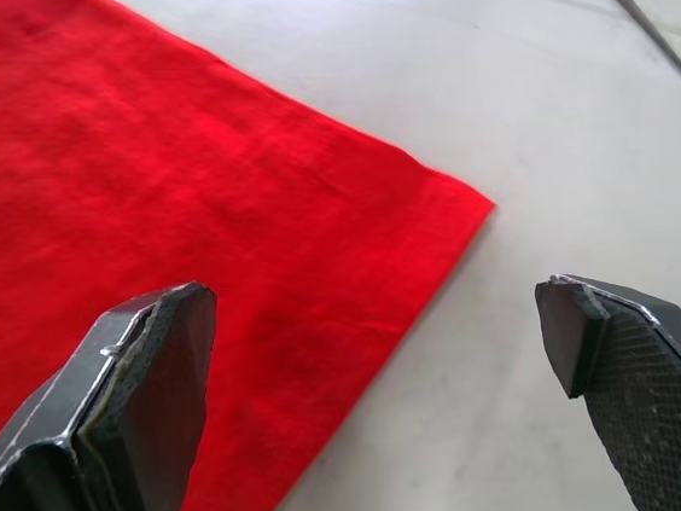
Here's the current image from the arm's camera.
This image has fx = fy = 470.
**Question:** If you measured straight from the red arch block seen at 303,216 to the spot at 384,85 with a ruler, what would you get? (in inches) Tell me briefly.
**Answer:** I don't see any red arch block in this image.

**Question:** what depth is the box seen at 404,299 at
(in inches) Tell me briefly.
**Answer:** I don't see the box anywhere in the frame.

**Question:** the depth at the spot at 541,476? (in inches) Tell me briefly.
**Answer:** Looks like 4.6 inches.

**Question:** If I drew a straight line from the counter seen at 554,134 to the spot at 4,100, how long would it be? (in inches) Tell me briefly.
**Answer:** Around 8.1 inches.

